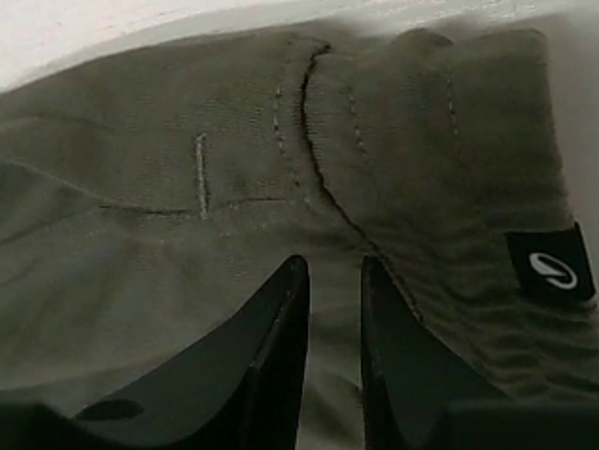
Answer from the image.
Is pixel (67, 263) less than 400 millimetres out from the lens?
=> Yes.
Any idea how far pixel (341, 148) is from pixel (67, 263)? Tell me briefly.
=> Approximately 87 millimetres.
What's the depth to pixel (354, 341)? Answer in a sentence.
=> It's roughly 179 millimetres from the lens.
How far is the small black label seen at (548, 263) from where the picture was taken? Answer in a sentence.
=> I'd say 144 millimetres.
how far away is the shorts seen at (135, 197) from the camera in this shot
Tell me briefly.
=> 174 millimetres, roughly.
